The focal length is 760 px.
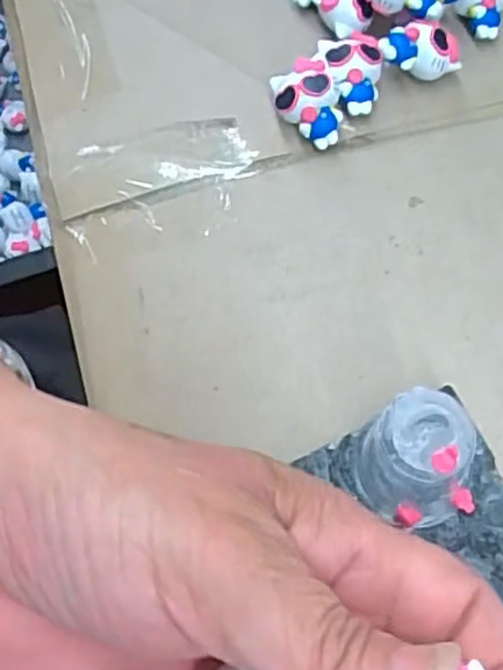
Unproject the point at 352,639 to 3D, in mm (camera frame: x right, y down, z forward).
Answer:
(21, 61, 157)

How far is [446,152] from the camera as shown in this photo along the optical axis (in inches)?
11.96

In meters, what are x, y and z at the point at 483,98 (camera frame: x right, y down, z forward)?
(0.100, -0.102, 0.315)

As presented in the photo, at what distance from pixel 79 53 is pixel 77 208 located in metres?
0.077

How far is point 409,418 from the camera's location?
215mm

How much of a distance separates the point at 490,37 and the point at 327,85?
0.092 m

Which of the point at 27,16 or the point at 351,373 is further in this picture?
the point at 27,16

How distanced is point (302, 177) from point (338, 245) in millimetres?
35

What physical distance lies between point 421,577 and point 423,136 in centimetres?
19.3

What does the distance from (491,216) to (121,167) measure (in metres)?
0.150

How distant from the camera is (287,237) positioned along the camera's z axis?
289mm

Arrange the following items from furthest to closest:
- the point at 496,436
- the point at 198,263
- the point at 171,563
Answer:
the point at 198,263 > the point at 496,436 > the point at 171,563

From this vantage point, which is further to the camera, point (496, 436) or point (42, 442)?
point (496, 436)

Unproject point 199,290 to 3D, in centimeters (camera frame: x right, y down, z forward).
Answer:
(-1.9, -1.7, 28.7)

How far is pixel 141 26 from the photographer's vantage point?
33.3 centimetres

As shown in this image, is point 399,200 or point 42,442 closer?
point 42,442

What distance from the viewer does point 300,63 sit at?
0.293 m

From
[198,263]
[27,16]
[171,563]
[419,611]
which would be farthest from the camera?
[27,16]

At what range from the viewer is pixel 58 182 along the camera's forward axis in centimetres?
30.9

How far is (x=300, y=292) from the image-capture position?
282 millimetres

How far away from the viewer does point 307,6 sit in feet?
1.082

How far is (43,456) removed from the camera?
168mm

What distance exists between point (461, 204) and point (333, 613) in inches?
7.25
